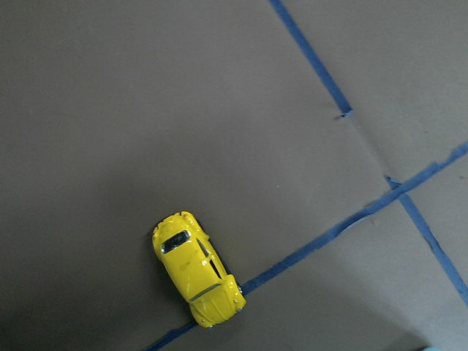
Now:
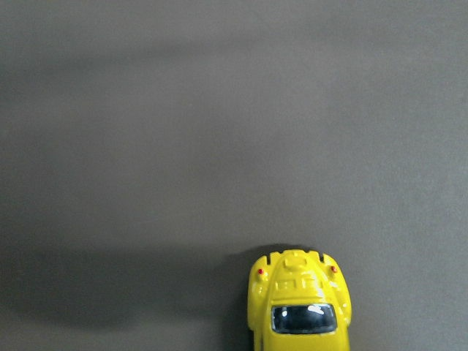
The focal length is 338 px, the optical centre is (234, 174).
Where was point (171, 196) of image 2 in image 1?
[123, 212]
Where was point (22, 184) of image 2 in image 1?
[43, 238]
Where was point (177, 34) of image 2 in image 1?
[94, 131]
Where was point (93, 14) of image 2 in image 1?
[49, 138]
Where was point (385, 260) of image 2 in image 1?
[244, 200]
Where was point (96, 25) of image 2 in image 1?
[53, 142]
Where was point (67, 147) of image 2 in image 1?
[60, 209]
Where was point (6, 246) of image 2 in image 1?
[47, 275]
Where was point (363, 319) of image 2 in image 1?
[247, 235]
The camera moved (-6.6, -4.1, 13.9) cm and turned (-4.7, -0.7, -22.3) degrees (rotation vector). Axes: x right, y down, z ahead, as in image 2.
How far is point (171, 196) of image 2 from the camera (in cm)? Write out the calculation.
Same point in image 1: (123, 212)
Lens distortion: small
Without the rotation = (123, 212) rotated by (4.7, 0.7, 22.3) degrees = (127, 141)
Shift in y = 141 − 196 = -55 px
Pixels from centre = 141 − 174 = -33 px
Depth = (focal length × move down − pixels from centre × move ahead) / shift = (338 × (-4.1) − (-33) × 13.9) / (-55) = (-1385.8 − (-458.7)) / (-55) = -927.1 / (-55) = 16.9 cm
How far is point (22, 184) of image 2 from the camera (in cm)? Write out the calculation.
Same point in image 1: (43, 238)
Lens distortion: small
Without the rotation = (43, 238) rotated by (4.7, 0.7, 22.3) degrees = (44, 135)
Shift in y = 135 − 184 = -49 px
Pixels from centre = 135 − 174 = -39 px
Depth = (focal length × move down − pixels from centre × move ahead) / shift = (338 × (-4.1) − (-39) × 13.9) / (-49) = (-1385.8 − (-542.1)) / (-49) = -843.7 / (-49) = 17.2 cm
